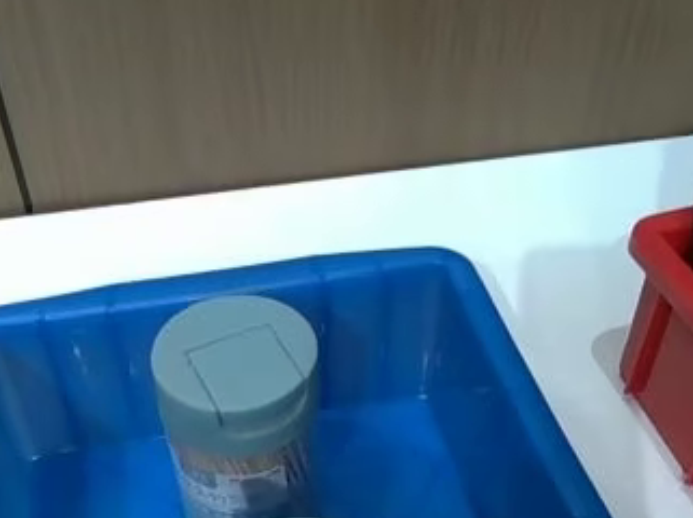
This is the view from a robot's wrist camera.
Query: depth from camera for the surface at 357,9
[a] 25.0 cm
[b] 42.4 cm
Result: b
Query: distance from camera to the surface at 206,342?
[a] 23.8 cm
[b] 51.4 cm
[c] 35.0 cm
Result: a
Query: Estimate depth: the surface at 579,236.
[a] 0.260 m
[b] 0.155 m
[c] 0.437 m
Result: c
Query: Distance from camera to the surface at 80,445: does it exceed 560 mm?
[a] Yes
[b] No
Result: b
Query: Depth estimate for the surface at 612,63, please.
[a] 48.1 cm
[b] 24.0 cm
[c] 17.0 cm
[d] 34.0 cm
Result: a
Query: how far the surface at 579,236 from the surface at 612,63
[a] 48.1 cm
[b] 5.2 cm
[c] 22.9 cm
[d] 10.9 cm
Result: d
